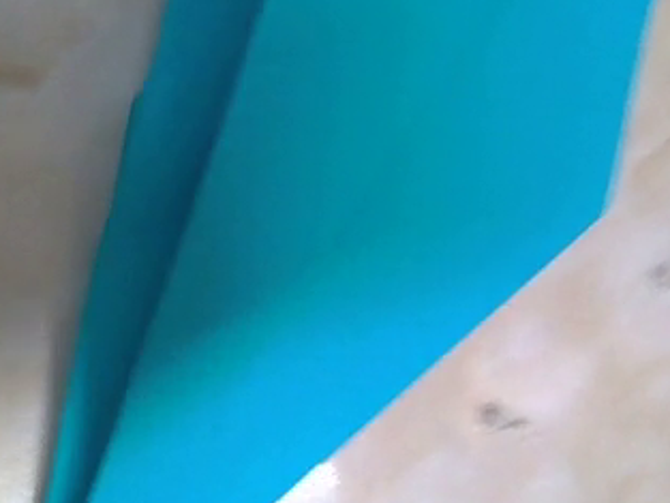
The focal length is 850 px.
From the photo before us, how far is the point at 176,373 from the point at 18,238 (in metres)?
0.03

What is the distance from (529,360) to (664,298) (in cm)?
4.0

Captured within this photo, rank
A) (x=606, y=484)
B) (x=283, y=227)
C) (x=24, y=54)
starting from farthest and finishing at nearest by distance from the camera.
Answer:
(x=606, y=484) → (x=283, y=227) → (x=24, y=54)

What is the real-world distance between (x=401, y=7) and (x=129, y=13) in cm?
4.5

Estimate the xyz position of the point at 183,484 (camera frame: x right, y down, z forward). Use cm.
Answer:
(-2.4, 3.6, 13.0)

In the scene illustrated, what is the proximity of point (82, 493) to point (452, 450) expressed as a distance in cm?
7.1

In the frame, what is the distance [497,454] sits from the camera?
16.7 cm

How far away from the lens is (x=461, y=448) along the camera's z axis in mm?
161

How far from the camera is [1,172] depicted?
0.11 meters

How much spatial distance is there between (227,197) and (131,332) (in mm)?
25

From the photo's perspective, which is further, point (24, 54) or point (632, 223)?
point (632, 223)

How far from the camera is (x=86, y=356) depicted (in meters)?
0.12

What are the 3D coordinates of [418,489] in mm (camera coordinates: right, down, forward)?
(15, 44, 157)

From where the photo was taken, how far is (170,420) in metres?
0.13

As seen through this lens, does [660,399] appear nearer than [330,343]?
No

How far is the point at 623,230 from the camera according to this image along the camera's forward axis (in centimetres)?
17.6

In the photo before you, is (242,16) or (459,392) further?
(459,392)

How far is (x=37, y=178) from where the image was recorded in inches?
4.46

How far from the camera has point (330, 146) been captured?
13.5 centimetres

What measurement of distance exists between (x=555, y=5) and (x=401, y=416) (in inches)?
3.14

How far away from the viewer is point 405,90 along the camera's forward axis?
0.14 m

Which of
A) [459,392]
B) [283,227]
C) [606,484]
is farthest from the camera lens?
[606,484]

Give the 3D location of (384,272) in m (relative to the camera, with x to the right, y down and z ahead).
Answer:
(0.008, 0.004, 0.144)
